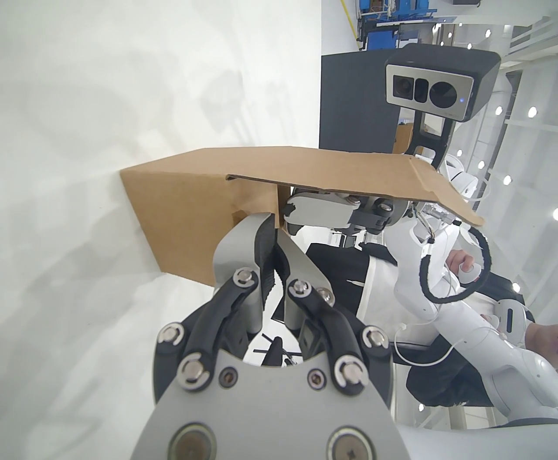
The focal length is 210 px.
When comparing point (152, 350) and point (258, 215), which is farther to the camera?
point (152, 350)

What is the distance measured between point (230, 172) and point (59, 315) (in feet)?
0.40

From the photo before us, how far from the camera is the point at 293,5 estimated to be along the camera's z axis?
0.946 feet

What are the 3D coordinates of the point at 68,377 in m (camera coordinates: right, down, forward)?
(-0.119, 0.085, 0.110)

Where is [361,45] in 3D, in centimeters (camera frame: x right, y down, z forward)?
(214.6, -454.3, 474.4)

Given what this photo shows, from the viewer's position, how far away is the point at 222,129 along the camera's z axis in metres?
0.20

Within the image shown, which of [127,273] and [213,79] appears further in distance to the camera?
[213,79]

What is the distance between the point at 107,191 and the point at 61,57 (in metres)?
0.07

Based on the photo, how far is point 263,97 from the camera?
0.26 metres

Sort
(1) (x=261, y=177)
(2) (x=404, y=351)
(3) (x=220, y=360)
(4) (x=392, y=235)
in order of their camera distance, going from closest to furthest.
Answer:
(3) (x=220, y=360) → (1) (x=261, y=177) → (4) (x=392, y=235) → (2) (x=404, y=351)

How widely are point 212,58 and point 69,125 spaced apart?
136mm

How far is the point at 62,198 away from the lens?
0.10 meters

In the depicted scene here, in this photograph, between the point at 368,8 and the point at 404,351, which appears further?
the point at 368,8

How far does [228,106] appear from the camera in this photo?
0.672ft

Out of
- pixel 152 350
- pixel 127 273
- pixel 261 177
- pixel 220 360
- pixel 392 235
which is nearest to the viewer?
pixel 220 360

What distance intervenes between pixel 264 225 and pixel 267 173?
27mm

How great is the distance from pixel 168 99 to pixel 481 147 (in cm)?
786.5

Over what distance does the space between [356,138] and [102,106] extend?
107.3 cm

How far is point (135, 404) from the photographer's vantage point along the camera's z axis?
0.504ft

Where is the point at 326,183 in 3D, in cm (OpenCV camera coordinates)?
(2.3, -2.1, 8.8)

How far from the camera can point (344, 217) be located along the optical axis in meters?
0.15

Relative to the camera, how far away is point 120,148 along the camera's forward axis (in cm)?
12.2

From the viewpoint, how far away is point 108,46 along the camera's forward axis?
4.12 inches
